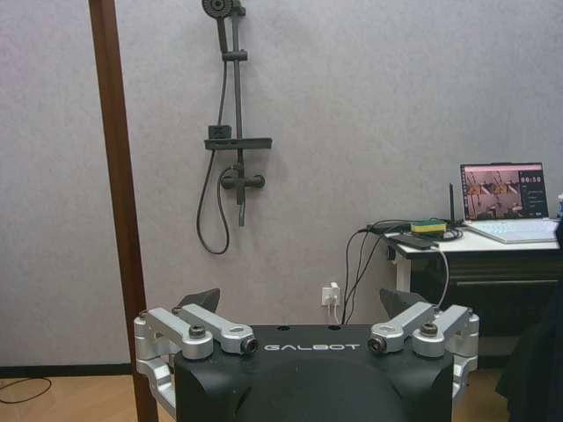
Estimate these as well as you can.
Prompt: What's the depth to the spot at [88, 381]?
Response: 167.7 cm

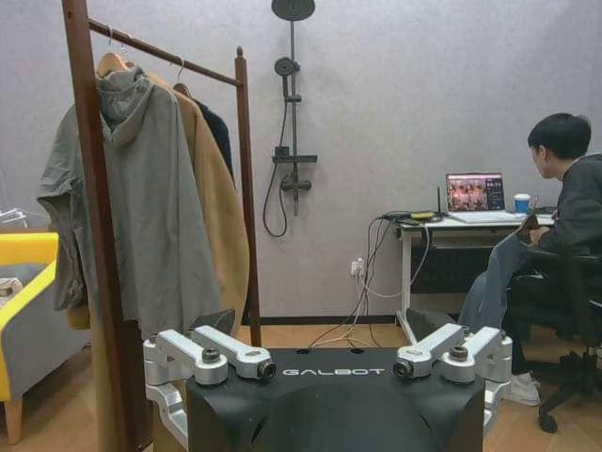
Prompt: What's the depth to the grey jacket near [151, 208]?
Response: 91.7 cm

